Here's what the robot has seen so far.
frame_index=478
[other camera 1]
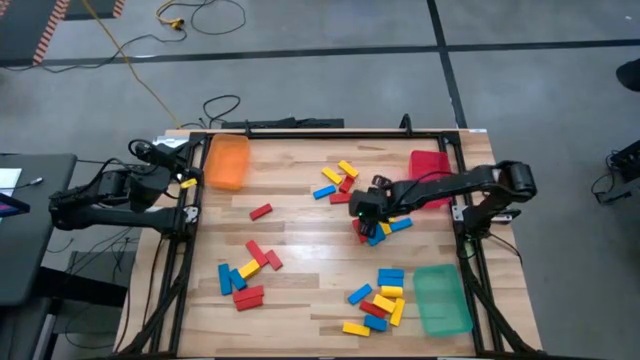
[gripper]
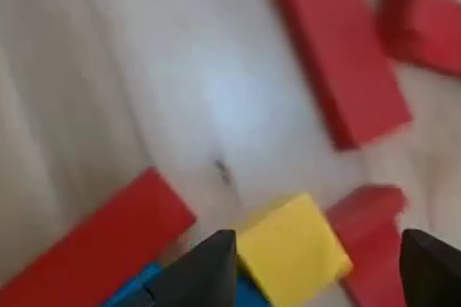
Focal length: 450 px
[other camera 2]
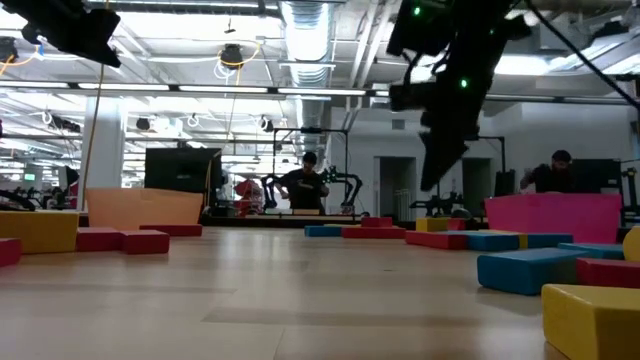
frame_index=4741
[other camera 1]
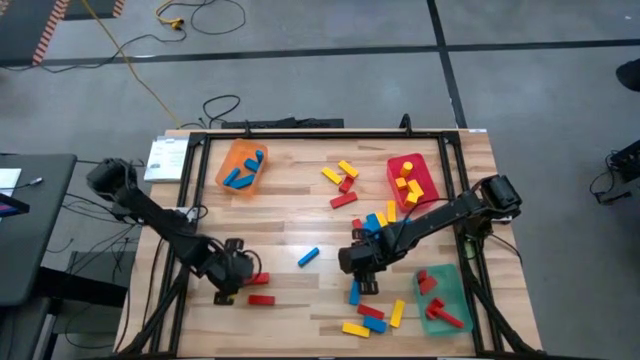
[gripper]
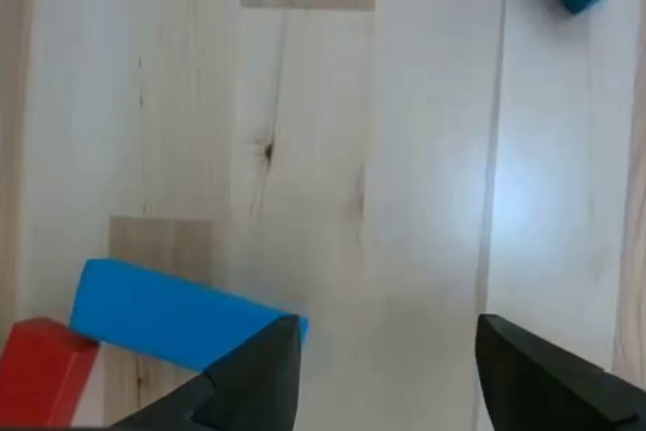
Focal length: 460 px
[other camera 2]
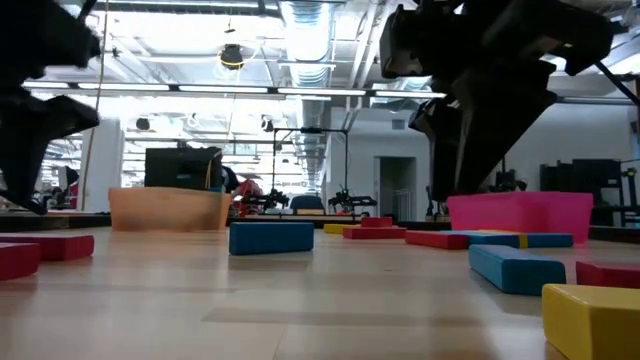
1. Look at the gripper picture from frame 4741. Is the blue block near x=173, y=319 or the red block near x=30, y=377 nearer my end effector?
the blue block
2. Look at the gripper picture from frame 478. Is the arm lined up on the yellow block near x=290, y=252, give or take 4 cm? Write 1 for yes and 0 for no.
1
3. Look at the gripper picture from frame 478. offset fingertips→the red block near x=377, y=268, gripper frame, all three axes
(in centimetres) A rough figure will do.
3 cm to the right, 4 cm down, 6 cm forward
